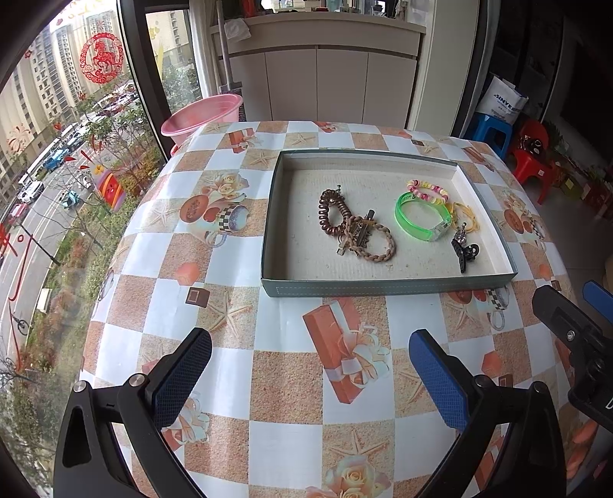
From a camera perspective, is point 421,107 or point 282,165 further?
point 421,107

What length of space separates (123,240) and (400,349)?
1.249 feet

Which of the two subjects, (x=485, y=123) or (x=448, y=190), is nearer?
(x=448, y=190)

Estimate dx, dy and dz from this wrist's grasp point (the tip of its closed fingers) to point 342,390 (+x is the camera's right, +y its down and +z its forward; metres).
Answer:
(0.029, 0.076, 0.052)

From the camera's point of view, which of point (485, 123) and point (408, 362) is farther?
point (485, 123)

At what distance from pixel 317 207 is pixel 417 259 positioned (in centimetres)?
13.8

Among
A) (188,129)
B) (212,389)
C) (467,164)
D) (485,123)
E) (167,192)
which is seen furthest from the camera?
(485,123)

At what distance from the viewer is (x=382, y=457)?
0.145 meters

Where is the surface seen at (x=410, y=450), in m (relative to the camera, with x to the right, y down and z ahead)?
(0.090, 0.167, 0.145)

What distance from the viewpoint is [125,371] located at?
17.2cm

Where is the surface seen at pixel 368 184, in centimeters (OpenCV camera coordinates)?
(8.5, -11.1, 31.8)

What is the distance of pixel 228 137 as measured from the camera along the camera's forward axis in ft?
1.316

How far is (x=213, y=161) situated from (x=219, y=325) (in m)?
0.281

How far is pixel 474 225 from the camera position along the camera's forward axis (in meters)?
0.270

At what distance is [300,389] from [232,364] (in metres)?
0.065

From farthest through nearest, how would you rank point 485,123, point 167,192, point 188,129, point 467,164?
1. point 485,123
2. point 188,129
3. point 467,164
4. point 167,192

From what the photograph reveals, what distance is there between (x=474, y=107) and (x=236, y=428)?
5.664ft

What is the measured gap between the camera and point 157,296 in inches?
8.73

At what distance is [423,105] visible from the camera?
102.7 centimetres

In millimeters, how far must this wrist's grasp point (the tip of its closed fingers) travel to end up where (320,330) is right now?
88

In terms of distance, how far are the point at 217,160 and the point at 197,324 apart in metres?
0.280

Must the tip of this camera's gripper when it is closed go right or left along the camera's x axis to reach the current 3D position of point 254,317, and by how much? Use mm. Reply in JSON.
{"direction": "left", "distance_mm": 52}

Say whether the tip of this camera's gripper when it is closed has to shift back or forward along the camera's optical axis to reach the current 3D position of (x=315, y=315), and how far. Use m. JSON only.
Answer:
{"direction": "forward", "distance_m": 0.090}

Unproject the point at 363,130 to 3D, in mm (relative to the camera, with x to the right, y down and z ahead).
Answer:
(112, -269, 421)

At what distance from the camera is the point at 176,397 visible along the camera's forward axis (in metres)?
0.069

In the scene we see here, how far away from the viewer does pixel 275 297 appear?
9.11 inches

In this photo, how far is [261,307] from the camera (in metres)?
0.226
